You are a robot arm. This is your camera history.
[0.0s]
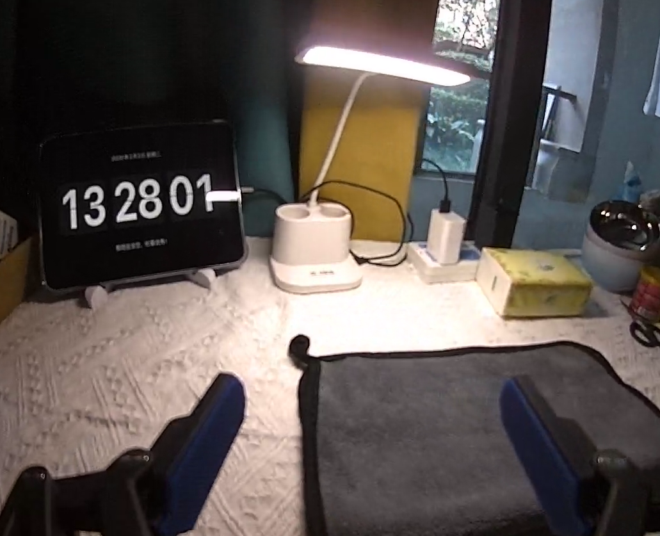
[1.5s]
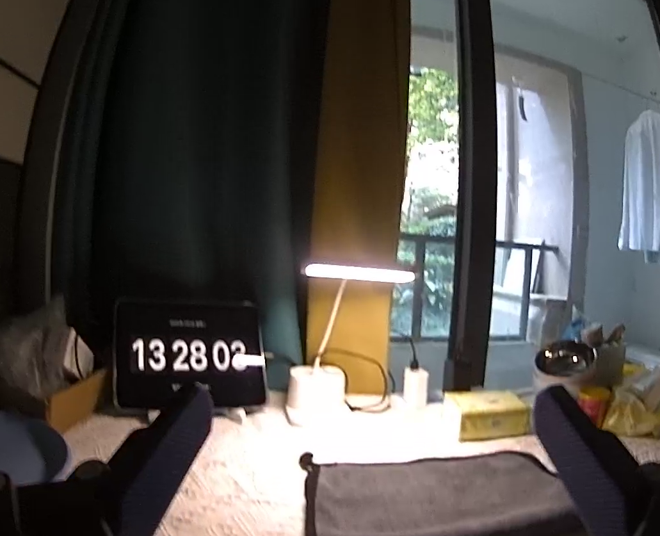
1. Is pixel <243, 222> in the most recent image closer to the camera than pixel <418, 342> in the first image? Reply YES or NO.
NO
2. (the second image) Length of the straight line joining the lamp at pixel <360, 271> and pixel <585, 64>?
2734 millimetres
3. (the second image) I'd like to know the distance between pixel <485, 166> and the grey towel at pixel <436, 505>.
688 millimetres
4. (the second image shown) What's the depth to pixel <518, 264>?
2476 millimetres
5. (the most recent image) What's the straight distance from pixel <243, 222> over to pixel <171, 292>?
180 millimetres
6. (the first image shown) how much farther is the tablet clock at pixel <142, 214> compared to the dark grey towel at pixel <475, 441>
167 millimetres
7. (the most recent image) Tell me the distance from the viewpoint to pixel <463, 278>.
809 millimetres
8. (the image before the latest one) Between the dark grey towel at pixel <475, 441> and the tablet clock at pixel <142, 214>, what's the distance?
406 millimetres
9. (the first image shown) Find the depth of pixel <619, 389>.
279 millimetres
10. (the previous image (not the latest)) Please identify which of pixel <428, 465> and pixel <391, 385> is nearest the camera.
pixel <428, 465>
